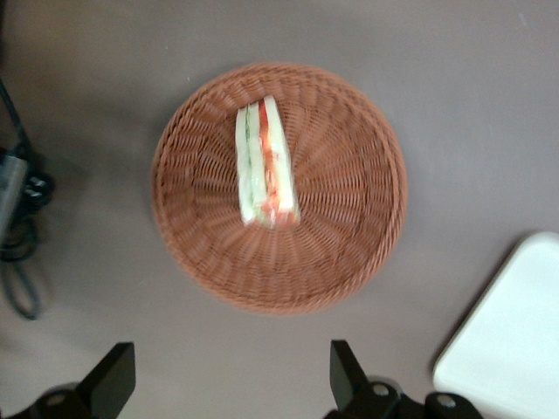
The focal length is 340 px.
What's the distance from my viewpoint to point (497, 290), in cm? Roughly 46.1 cm.
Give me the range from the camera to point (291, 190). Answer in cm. Around 32.9 cm.
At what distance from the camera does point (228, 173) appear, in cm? It's roughly 41.7 cm from the lens.
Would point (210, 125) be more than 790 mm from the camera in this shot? no
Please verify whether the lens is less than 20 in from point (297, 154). yes
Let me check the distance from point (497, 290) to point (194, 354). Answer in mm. I get 448 mm.
